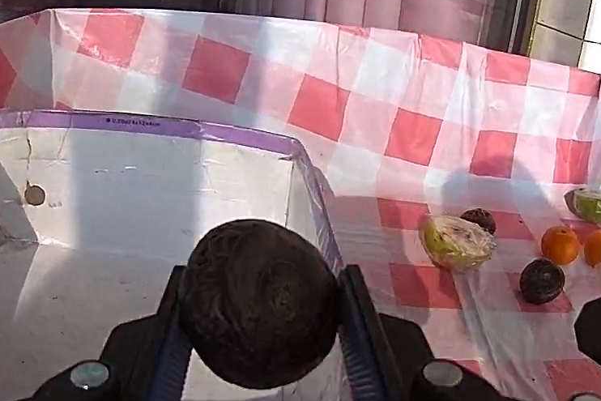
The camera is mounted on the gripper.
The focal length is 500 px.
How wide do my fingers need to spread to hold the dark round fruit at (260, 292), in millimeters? 34 mm.
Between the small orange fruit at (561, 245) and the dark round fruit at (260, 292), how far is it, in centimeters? 43.3 cm.
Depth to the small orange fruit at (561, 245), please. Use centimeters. 42.3 cm.
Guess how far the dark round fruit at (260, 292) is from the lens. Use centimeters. 10.2 cm.
